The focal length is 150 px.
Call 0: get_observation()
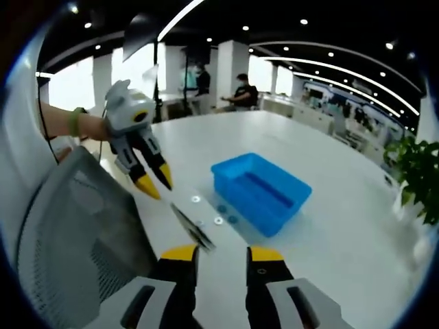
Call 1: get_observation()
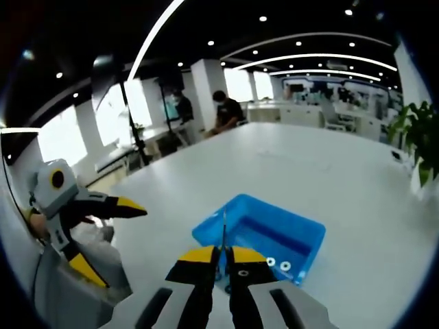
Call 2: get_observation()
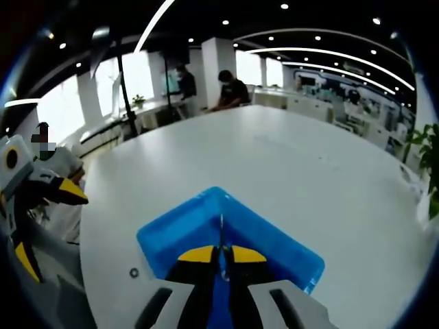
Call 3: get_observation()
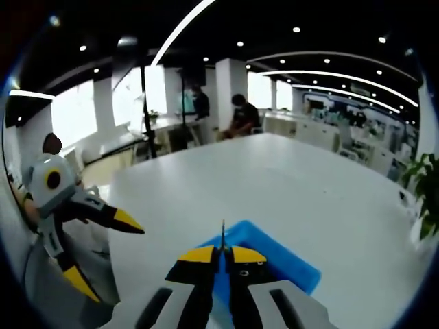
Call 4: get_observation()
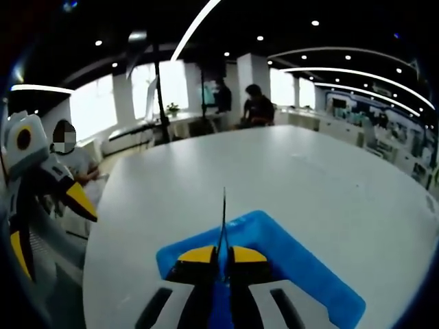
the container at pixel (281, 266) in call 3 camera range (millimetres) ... 191
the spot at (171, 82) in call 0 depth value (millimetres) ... 3409
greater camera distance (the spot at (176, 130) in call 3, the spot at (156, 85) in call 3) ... spot at (156, 85) in call 3
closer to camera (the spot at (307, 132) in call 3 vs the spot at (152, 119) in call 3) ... spot at (307, 132) in call 3
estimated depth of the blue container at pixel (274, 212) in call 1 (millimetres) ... 221
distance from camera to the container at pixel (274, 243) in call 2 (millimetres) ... 137
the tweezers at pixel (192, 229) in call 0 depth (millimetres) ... 223
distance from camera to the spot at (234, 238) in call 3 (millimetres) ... 243
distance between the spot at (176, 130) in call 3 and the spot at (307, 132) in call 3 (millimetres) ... 2376
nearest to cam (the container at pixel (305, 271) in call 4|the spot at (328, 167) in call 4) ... container at pixel (305, 271) in call 4
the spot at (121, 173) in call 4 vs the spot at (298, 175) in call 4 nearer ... spot at (298, 175) in call 4
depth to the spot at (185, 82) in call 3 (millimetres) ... 1548
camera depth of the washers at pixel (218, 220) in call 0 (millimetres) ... 240
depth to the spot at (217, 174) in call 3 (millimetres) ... 523
